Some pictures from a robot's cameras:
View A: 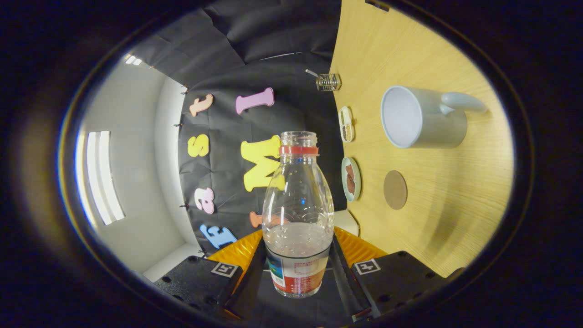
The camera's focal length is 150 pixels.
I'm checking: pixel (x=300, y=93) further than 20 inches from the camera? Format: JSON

{"value": true}

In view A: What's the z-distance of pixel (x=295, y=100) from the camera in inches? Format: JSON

{"value_in": 32.4}

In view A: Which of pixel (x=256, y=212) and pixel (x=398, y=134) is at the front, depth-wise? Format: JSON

{"value": "pixel (x=398, y=134)"}

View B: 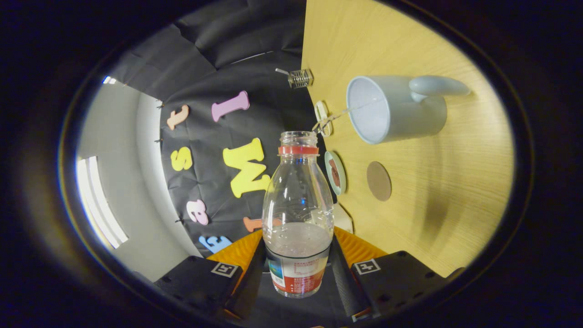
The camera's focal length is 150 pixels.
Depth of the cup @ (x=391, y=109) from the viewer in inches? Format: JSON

{"value_in": 3.8}

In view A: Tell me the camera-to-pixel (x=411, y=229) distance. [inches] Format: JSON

{"value_in": 8.2}

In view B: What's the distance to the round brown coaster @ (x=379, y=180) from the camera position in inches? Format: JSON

{"value_in": 12.0}

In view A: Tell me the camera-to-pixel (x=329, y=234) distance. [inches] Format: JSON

{"value_in": 4.0}

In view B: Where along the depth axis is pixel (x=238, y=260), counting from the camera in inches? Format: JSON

{"value_in": 3.0}

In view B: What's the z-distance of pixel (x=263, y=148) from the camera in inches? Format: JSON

{"value_in": 32.9}

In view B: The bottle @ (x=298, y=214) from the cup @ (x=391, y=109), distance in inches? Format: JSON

{"value_in": 4.7}

